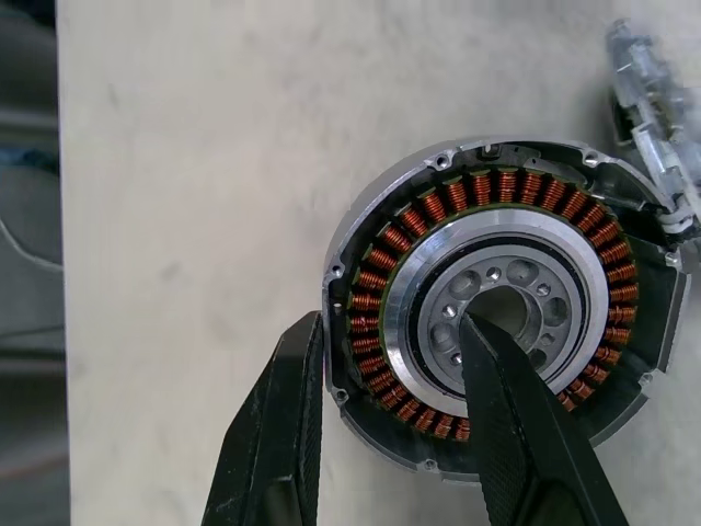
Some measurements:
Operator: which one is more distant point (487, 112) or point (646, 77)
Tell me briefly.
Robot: Looks like point (487, 112).
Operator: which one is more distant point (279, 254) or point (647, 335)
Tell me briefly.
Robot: Looks like point (279, 254).
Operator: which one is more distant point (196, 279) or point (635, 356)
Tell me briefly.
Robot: Looks like point (196, 279).
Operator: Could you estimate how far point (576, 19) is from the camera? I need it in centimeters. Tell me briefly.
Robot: The camera is 14.9 centimetres from point (576, 19).
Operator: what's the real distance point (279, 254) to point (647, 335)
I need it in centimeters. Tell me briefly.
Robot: Around 10.6 centimetres, point to point.
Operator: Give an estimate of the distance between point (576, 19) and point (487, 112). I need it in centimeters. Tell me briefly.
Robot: Best guess: 4.8 centimetres.
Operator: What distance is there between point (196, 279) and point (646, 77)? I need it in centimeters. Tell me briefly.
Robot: Just about 14.6 centimetres.
